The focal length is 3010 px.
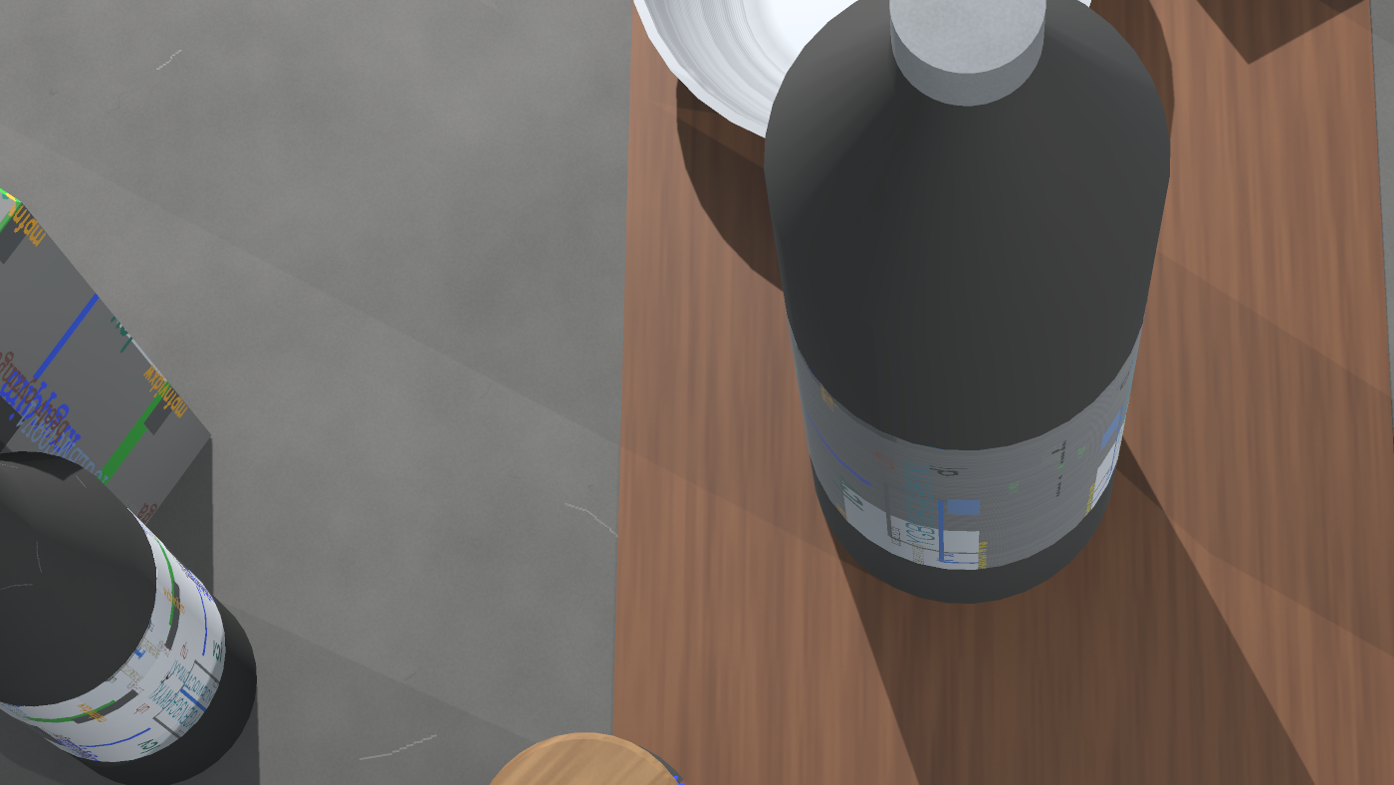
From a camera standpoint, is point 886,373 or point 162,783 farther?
point 162,783

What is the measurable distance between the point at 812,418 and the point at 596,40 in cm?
19.9

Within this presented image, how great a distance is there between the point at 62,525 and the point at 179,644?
0.267 feet

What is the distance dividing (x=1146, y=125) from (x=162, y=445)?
34.4 cm

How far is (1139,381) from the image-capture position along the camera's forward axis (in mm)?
876

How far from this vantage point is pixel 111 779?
2.834 feet

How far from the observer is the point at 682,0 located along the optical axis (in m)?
0.90

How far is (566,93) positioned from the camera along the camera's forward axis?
91.9 cm

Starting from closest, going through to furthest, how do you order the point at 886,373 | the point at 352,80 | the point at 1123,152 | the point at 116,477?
the point at 1123,152, the point at 886,373, the point at 116,477, the point at 352,80

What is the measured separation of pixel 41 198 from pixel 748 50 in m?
0.22

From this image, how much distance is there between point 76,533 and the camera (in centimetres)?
72.0

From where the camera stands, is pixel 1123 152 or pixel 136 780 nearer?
pixel 1123 152

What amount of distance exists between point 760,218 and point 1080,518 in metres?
0.15

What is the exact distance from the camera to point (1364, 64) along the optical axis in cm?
90.0

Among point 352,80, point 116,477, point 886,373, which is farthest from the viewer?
point 352,80

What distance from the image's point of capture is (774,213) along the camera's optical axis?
65.2 centimetres

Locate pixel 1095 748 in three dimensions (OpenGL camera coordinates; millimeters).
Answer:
(112, -100, -845)

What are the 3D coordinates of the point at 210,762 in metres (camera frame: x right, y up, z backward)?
(-0.139, -0.106, -0.862)

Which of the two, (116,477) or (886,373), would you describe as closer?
(886,373)

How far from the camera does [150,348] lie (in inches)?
35.63

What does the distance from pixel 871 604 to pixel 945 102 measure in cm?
29.8

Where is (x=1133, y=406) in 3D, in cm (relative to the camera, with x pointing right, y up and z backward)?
(12.7, -0.4, -87.4)

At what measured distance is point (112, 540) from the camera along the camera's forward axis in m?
0.73
